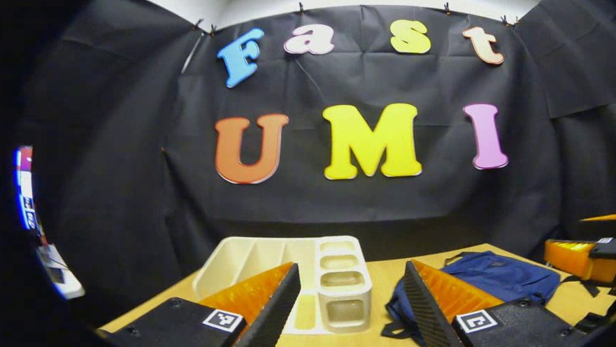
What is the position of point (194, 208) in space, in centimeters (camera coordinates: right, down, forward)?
(-48.5, 15.9, 83.7)

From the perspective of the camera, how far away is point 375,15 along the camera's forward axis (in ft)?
2.614

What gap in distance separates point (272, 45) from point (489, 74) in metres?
1.001

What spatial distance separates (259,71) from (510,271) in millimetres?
1153

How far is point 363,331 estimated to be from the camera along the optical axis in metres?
0.321

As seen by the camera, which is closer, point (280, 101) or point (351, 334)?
point (351, 334)

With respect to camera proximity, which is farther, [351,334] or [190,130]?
[190,130]

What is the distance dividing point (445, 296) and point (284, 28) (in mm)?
1226

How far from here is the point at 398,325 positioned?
308 millimetres

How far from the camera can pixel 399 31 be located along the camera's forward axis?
752 millimetres

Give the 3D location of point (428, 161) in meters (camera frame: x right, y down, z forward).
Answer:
(0.419, -0.049, 0.689)

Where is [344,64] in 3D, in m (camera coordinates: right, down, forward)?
(0.127, -0.509, 0.804)

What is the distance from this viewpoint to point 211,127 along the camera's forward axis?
33.86 inches

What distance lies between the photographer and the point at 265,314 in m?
0.082

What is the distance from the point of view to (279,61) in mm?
869

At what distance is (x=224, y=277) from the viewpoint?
0.483 m

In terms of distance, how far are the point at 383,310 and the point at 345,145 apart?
0.598 meters

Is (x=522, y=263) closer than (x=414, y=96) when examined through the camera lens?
Yes

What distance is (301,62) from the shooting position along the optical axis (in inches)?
33.49

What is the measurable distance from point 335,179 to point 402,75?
538mm

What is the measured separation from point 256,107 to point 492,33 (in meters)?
1.230
